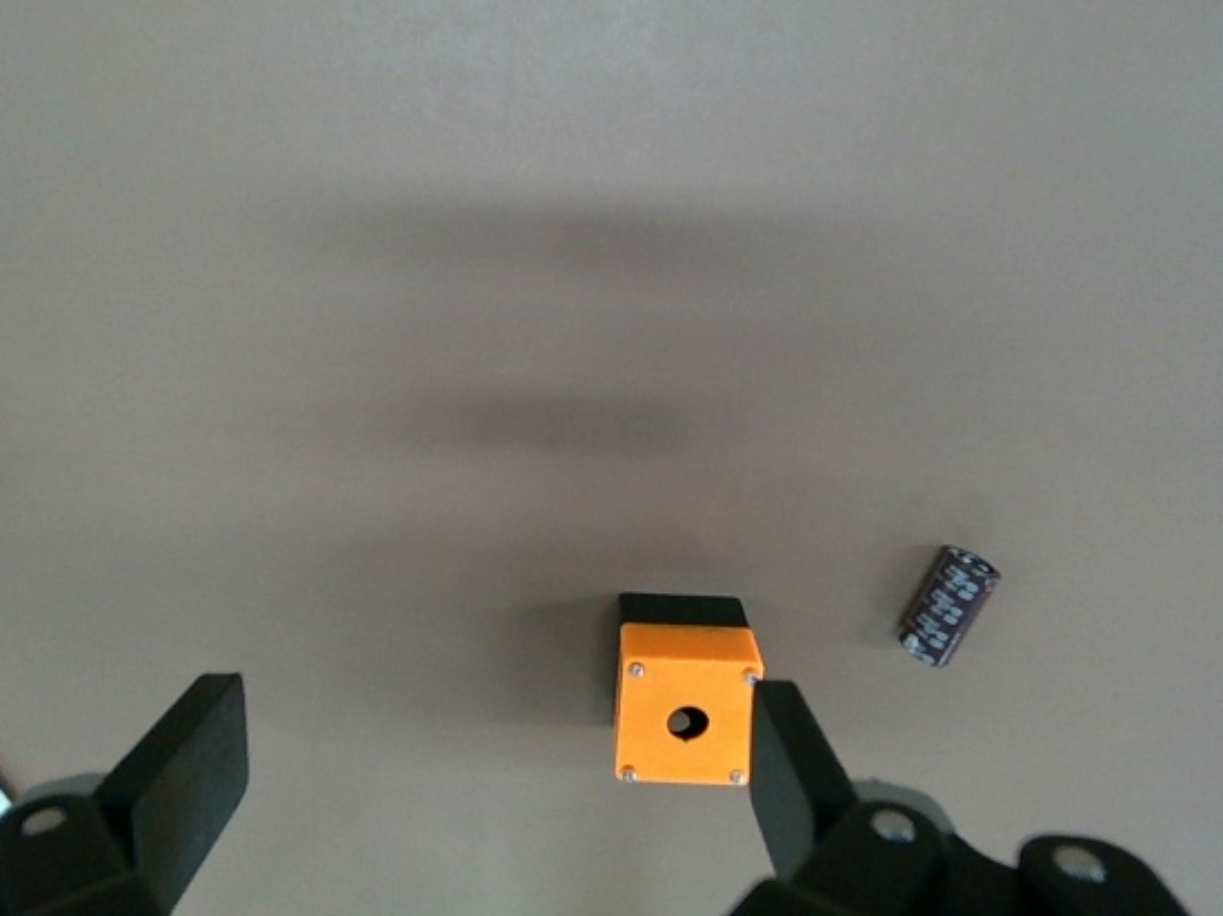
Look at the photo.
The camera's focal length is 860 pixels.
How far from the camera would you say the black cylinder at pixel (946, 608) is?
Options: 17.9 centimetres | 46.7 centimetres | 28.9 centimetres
46.7 centimetres

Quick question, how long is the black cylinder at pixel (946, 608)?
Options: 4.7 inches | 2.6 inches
2.6 inches

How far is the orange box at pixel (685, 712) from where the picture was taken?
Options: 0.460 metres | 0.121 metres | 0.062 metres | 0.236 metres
0.460 metres

